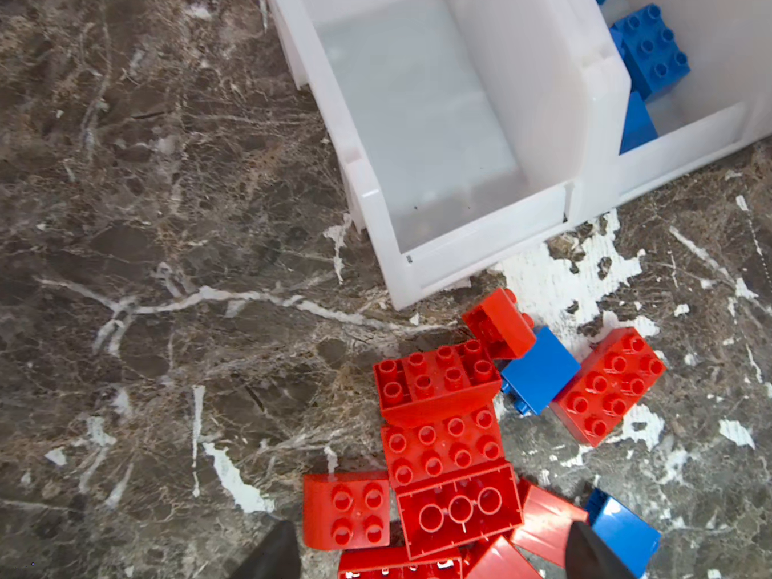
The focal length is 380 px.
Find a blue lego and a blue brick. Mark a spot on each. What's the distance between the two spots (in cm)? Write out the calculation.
Blue lego: at (536, 375), depth: about 21.8 cm
Blue brick: at (657, 64), depth: about 23.4 cm
Difference in the image plane: about 19.4 cm
Depth difference = 23.4 - 21.8 = 1.6 cm
Straight-line distance = sqrt(difference in the image plane^2 + depth difference^2) = sqrt(19.4^2 + 1.6^2) = 19.5 cm
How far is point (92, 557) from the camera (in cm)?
19.8
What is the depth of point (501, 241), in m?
0.200
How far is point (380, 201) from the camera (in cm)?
15.8
